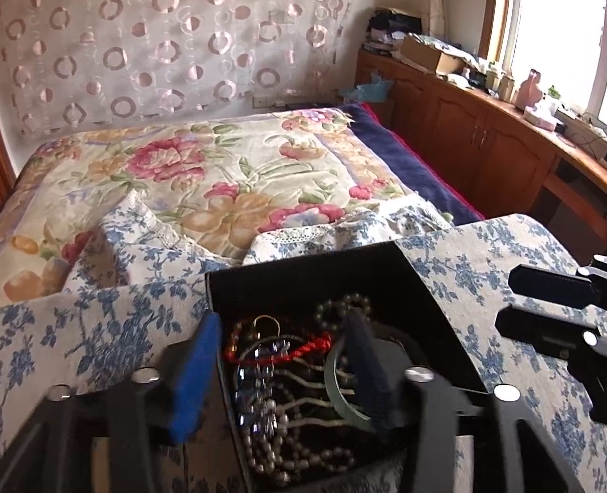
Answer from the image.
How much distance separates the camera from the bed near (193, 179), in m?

0.848 m

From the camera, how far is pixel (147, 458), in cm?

4.4 cm

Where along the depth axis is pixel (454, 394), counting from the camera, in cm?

6.9 cm

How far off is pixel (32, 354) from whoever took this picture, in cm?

16.0 cm

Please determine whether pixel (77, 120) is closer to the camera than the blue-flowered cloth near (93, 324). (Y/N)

N

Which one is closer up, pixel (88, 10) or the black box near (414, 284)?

the black box near (414, 284)

